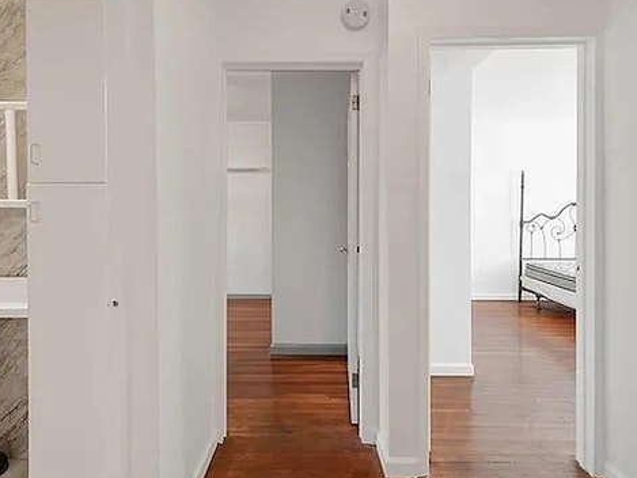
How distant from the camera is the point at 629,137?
2494 mm

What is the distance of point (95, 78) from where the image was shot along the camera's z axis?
227cm

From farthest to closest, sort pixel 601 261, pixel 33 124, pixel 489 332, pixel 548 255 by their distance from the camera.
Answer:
pixel 548 255 → pixel 489 332 → pixel 601 261 → pixel 33 124

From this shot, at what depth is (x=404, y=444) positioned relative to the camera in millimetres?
2735

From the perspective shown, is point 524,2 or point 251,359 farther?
point 251,359

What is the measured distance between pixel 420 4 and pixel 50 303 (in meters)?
2.08

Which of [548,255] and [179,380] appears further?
[548,255]

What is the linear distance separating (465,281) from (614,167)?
6.52ft

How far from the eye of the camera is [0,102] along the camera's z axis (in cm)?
283

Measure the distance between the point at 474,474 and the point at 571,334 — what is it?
3.62m

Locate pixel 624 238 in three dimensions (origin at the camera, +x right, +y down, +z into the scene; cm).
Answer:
(132, 0, 254)

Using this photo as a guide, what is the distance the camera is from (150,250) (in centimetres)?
189

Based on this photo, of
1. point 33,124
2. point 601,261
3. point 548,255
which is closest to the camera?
point 33,124

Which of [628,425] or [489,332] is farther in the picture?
[489,332]

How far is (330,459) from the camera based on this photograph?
9.61ft

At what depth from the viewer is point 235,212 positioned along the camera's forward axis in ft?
26.6

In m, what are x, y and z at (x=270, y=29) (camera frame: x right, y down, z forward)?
(-0.25, -1.12, 3.11)

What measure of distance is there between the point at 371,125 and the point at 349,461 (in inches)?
67.7

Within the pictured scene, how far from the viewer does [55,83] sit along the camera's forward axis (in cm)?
228

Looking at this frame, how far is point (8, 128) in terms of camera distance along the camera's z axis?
2826 mm

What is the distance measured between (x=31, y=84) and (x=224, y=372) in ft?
5.87

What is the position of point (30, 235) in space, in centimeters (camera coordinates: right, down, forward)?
(-113, -1, 229)

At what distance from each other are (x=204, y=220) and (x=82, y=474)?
47.1 inches
